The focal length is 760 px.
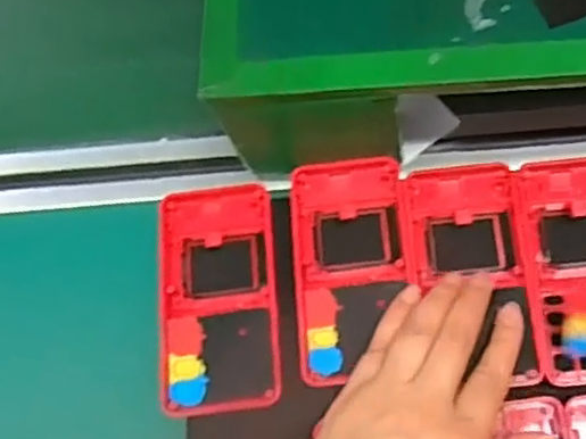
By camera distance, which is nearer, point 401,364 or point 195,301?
point 401,364

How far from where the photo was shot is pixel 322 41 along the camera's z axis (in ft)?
1.212

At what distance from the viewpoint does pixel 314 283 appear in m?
0.411

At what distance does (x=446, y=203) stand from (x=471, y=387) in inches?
4.48

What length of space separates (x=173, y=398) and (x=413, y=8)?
0.234 m

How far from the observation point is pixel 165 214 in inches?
17.25

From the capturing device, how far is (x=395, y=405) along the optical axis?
33.9 cm

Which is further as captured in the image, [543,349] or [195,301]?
[195,301]

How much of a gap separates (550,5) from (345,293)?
182 mm

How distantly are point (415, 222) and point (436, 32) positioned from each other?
107 millimetres

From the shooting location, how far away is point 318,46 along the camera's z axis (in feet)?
1.213

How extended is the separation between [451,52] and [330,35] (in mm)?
60

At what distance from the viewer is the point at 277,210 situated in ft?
1.417

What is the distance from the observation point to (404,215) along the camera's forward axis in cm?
41.2

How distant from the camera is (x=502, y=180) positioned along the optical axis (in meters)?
0.409

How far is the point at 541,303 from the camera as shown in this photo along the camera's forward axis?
0.383 metres

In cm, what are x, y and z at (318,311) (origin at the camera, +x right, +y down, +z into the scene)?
(1.4, 4.9, 40.5)

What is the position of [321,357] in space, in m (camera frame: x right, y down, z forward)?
(0.015, 0.072, 0.398)

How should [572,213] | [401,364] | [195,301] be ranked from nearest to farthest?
1. [401,364]
2. [572,213]
3. [195,301]

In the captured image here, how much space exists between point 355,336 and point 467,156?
0.131 meters

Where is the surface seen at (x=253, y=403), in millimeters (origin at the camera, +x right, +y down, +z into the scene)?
(-19, 94, 396)

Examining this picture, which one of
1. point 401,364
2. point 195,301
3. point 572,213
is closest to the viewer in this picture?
point 401,364

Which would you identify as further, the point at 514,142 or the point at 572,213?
the point at 514,142
